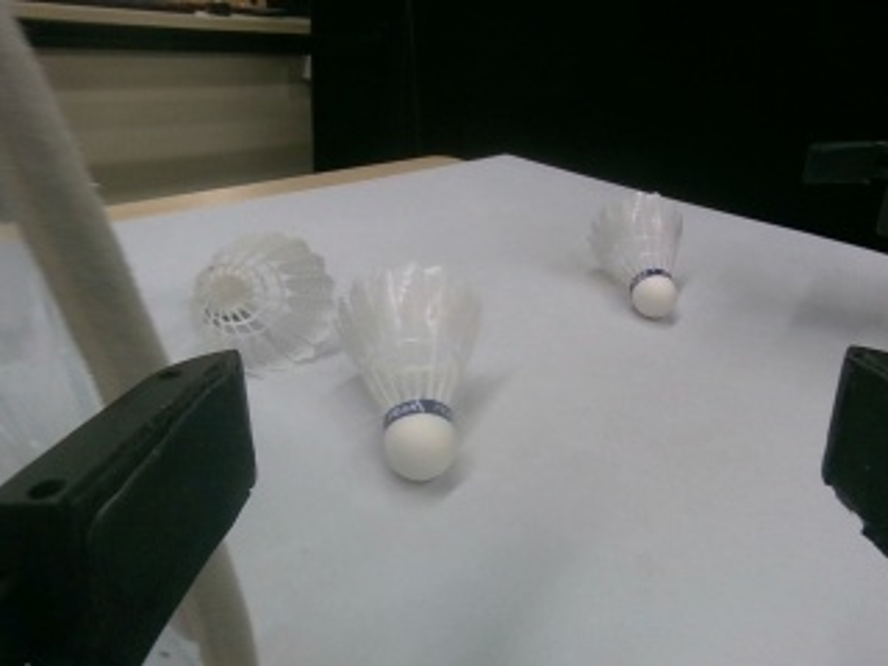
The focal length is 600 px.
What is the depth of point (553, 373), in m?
0.29
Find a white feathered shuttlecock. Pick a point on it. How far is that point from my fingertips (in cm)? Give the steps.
Where the fingertips would meet: at (532, 367), depth ≈ 11.2 cm
White feathered shuttlecock: at (262, 298), depth ≈ 27.8 cm
Forward = object depth - fingertip depth = 27.8 - 11.2 = 16.6 cm
Right of the fingertips ≈ -10.9 cm
Down from the fingertips ≈ -2.2 cm
Distance = √(forward² + right² + down²) = √(16.6² + (-10.9)² + (-2.2)²) = 20.0 cm
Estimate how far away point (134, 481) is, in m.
0.06
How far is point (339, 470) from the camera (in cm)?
21.5
